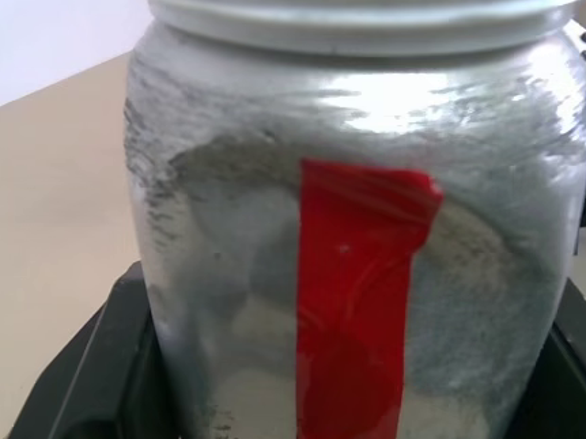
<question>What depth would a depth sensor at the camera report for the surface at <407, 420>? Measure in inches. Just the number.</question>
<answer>2.4</answer>
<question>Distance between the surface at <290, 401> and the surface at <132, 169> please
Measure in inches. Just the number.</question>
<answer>1.3</answer>
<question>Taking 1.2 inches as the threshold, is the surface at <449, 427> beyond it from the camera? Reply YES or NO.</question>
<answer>YES</answer>
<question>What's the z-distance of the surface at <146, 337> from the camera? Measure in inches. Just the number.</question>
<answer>2.6</answer>
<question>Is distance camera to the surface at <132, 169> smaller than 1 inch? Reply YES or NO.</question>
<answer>NO</answer>
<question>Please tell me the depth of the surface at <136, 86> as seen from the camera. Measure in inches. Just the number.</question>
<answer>2.4</answer>
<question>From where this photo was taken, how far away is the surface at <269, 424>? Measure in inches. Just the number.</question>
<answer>2.5</answer>
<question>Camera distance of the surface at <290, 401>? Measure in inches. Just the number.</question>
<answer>2.4</answer>
